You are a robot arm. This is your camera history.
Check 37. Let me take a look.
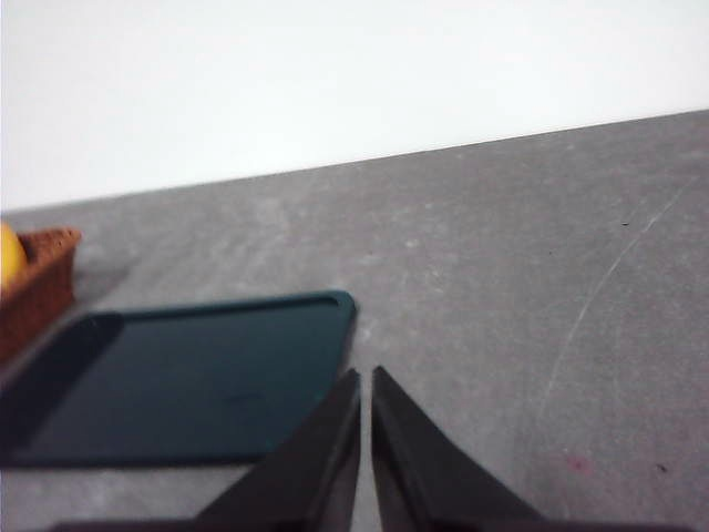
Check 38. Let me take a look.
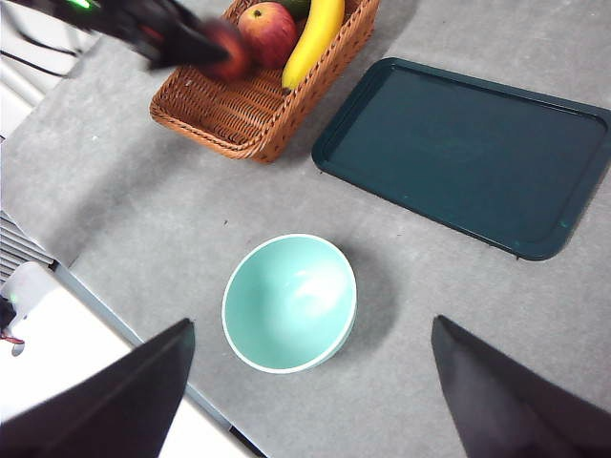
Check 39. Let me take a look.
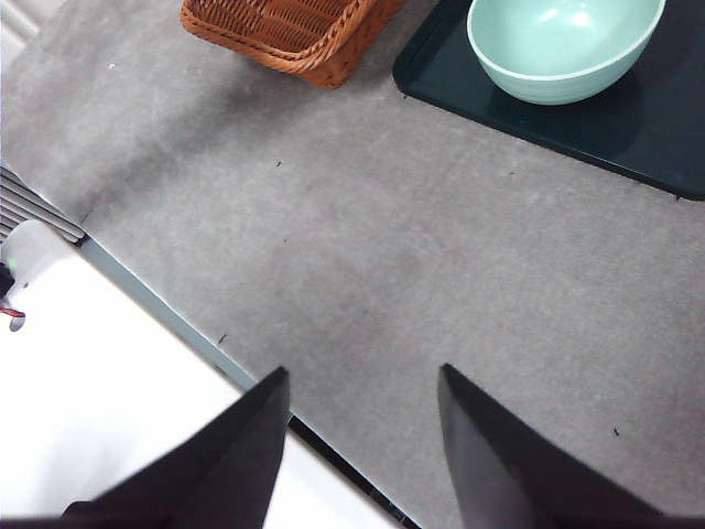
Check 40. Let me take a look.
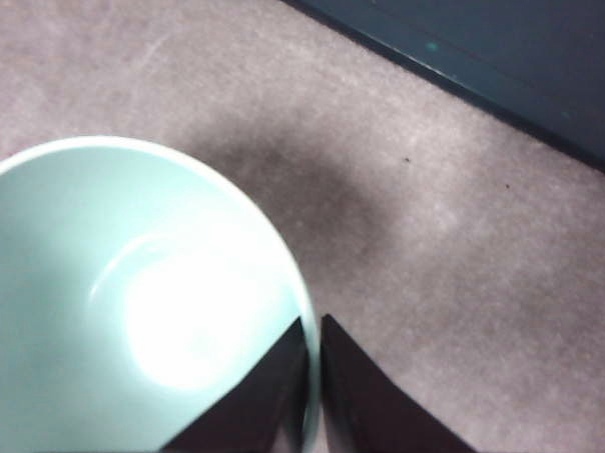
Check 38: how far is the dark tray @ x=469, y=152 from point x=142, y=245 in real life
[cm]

approx. 37 cm

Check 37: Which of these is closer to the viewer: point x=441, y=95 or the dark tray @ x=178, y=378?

the dark tray @ x=178, y=378

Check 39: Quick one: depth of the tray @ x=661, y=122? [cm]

approx. 33 cm

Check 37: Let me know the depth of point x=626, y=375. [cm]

approx. 28 cm

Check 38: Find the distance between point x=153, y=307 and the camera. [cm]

approx. 46 cm

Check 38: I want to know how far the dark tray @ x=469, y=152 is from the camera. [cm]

approx. 42 cm

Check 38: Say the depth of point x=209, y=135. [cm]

approx. 46 cm

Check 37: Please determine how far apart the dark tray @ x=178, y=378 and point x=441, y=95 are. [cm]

approx. 49 cm

